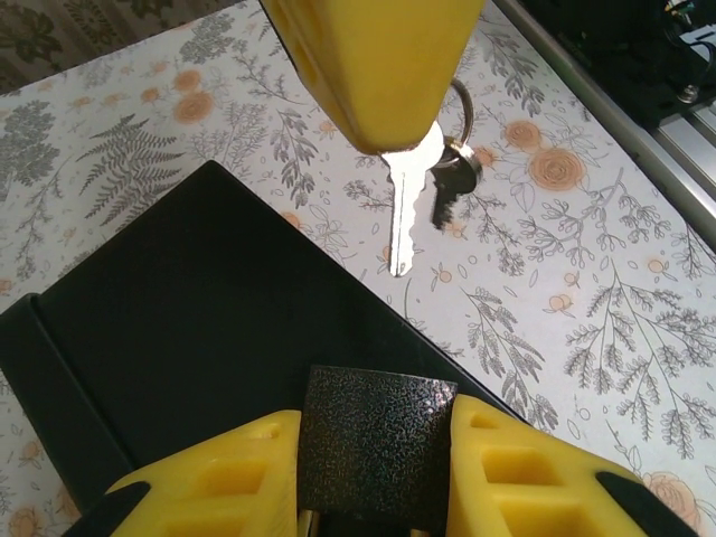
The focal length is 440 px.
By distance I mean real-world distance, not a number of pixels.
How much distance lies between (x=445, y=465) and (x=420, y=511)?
0.034 feet

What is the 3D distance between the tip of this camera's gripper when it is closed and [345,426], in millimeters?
9

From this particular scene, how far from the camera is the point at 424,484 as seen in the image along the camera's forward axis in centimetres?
8.2

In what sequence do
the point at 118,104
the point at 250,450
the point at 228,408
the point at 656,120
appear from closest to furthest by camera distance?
1. the point at 250,450
2. the point at 228,408
3. the point at 656,120
4. the point at 118,104

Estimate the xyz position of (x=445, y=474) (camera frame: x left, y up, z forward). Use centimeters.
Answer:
(-1.5, -3.7, 7.8)

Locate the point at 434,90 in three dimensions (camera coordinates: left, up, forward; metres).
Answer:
(-0.015, 0.036, 0.087)

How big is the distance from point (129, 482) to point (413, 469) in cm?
4.9

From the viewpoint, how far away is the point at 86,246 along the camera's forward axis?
364 mm

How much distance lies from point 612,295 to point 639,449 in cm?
9.2

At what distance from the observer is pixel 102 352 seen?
0.123 m

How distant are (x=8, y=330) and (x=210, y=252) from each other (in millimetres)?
63

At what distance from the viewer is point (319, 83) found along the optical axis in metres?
0.103

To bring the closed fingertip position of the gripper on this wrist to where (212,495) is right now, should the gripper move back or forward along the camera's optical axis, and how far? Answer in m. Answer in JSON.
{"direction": "back", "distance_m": 0.023}

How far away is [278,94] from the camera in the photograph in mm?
406

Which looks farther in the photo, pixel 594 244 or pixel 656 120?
pixel 656 120

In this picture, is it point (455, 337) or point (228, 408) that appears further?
point (455, 337)

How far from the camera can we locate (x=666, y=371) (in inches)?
10.02

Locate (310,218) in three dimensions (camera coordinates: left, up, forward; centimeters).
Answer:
(4.0, 3.9, 34.0)

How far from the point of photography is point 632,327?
26.8 centimetres

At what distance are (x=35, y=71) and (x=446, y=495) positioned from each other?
26.11 inches

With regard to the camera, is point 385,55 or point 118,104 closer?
point 385,55

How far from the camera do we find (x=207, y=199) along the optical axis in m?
0.147

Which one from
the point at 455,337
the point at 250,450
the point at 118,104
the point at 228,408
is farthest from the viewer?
the point at 118,104

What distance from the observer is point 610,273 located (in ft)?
0.934

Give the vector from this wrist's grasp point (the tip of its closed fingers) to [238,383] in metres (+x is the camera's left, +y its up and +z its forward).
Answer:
(0.034, 0.004, 0.021)

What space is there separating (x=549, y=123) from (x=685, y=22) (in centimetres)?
15.5

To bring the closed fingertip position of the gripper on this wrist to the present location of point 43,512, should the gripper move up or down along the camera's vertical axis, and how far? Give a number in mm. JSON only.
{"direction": "down", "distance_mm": 121}
